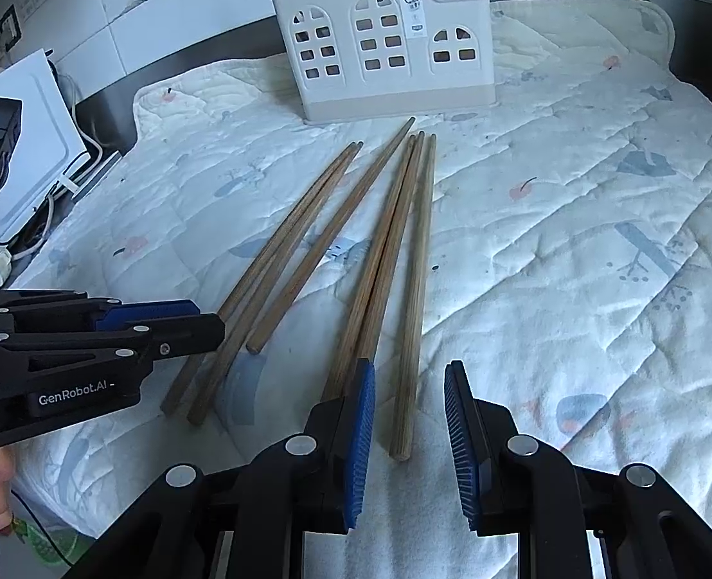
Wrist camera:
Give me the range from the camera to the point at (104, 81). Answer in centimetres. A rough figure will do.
54 cm
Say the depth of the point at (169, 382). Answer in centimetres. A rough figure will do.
18 cm
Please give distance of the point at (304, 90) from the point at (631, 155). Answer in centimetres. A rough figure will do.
30 cm
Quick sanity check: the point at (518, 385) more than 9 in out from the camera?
Nope
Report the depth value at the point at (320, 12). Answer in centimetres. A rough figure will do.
28 cm
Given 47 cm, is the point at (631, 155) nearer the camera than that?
Yep
